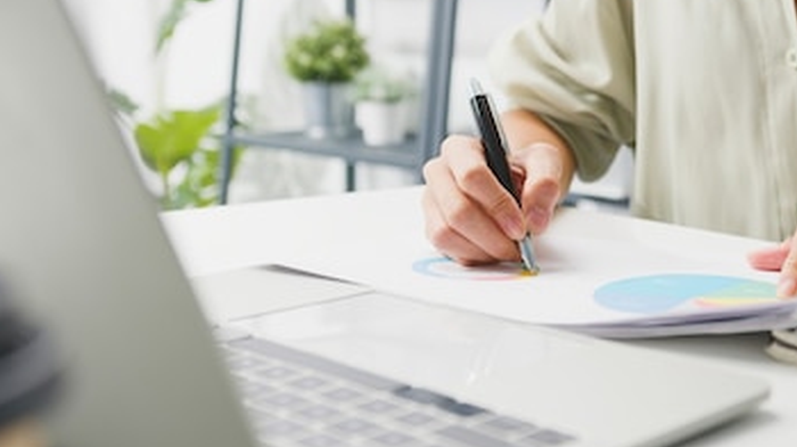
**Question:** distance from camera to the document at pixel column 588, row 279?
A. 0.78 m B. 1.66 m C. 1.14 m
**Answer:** C

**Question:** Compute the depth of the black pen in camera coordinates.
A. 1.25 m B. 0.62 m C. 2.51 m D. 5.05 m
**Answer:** A

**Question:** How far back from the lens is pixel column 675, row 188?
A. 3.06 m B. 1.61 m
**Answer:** B

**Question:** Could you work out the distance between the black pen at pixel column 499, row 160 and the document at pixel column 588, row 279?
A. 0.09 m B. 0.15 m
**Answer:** B

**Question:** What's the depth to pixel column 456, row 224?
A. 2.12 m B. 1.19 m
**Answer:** B

